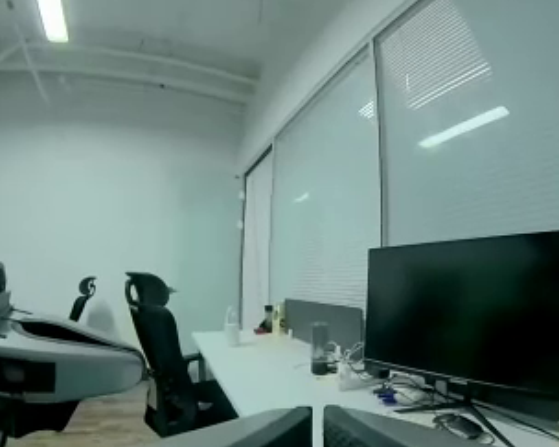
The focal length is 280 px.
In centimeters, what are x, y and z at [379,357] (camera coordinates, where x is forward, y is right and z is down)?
(73.1, 29.7, 40.0)

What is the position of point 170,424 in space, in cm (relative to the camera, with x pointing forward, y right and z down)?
(105.9, -54.1, 89.6)

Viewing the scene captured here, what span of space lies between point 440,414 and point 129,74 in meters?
4.063

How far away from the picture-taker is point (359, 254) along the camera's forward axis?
1.276m

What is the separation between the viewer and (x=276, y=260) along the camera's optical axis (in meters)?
2.218

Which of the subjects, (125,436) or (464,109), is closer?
(464,109)

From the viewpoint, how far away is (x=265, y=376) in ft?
3.119

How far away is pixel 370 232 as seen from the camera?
1227 millimetres

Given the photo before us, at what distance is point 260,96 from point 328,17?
1.393 metres

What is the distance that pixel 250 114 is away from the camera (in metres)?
3.464

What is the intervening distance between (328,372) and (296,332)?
0.670 meters

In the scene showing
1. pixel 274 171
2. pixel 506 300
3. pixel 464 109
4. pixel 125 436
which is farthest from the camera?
pixel 274 171

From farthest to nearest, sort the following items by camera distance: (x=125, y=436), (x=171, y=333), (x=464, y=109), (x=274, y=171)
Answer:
1. (x=274, y=171)
2. (x=125, y=436)
3. (x=171, y=333)
4. (x=464, y=109)

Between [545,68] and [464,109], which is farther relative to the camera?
[464,109]

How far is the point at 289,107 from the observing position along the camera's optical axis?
94.56 inches

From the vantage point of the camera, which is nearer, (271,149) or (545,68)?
(545,68)

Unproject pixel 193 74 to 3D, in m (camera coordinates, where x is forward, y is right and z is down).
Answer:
(3.370, -1.087, -1.869)

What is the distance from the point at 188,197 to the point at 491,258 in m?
3.111

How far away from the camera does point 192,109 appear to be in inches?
137.56

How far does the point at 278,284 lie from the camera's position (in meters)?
2.115

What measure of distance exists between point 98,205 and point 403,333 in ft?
10.319

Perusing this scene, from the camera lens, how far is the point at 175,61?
306.7 centimetres

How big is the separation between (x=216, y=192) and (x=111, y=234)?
125.5cm
